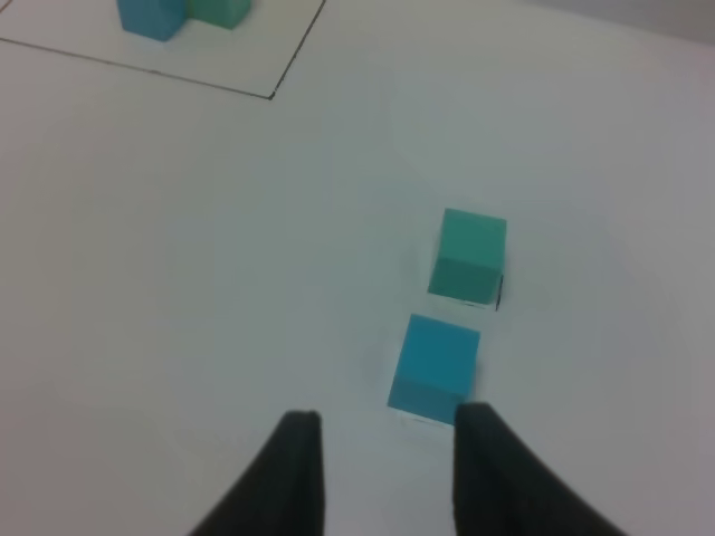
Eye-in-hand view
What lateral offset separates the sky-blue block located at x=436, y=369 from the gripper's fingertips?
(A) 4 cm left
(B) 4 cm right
B
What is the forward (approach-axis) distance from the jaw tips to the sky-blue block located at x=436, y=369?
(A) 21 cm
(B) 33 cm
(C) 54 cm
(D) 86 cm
A
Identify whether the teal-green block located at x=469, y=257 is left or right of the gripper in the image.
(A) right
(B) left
A
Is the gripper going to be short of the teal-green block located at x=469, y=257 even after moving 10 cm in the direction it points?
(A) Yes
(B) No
A
